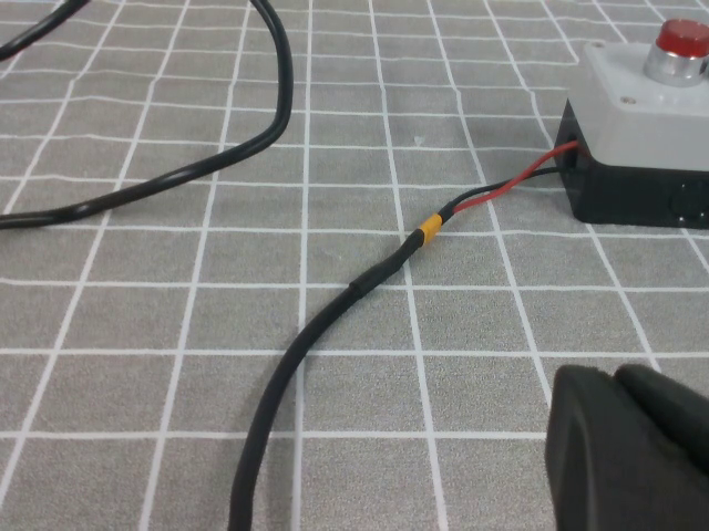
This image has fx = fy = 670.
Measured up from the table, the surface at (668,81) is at 0.068 metres.
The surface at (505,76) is 0.000 metres above the table.
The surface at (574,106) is 0.039 metres above the table.
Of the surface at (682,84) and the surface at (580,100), the surface at (682,84) is higher.
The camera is 0.211 metres above the table.
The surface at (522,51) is 0.000 metres above the table.
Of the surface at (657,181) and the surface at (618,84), the surface at (657,181) is lower.
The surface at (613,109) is 0.063 metres above the table.
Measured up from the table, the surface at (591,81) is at 0.059 metres.
